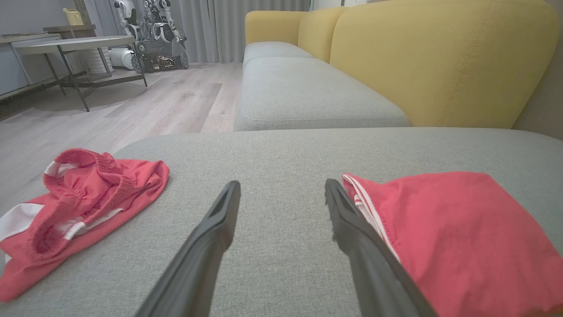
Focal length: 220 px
<question>Need the closer of point x=198, y=82 and point x=207, y=271 to the camera.</question>
<answer>point x=207, y=271</answer>
<question>I'd like the distance from the camera to point x=361, y=137.</question>
<answer>43.8 cm</answer>
<question>what depth is point x=228, y=112 at</question>
<answer>158.4 cm</answer>
<question>What is the Euclidean distance between point x=207, y=271 and point x=198, y=82?</question>
<answer>257.0 cm</answer>
<question>Which of these is closer to the viewer: point x=382, y=101 or point x=187, y=130?</question>
<answer>point x=382, y=101</answer>
